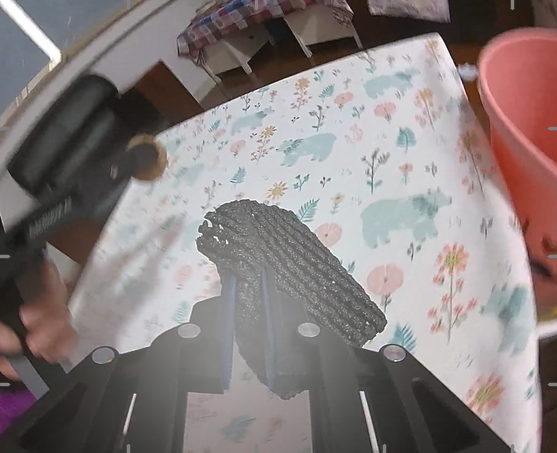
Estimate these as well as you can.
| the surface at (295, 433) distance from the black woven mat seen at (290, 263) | 0.103 meters |
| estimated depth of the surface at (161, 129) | 1.066 meters |
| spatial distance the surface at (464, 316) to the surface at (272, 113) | 0.302 meters |
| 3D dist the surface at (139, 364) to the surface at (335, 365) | 0.056 meters |
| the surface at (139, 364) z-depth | 0.068 meters |
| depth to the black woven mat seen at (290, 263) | 0.127 meters |
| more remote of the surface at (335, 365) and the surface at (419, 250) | the surface at (419, 250) |
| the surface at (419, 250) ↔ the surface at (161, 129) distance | 1.159 meters |
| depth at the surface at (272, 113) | 0.331 meters |
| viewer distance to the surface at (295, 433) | 0.130 meters |
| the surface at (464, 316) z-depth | 0.122 meters |
